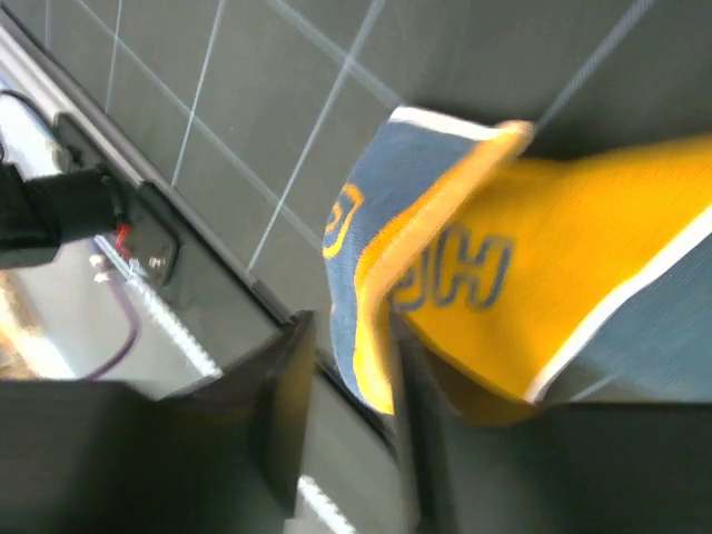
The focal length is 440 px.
How far back from the lens is the towel located at (534,289)?
20.7 centimetres
Is distance camera to the point at (482,194) smaller than 10 centimetres? Reply YES or NO.
NO
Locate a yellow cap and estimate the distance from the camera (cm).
There isn't a yellow cap in this view.
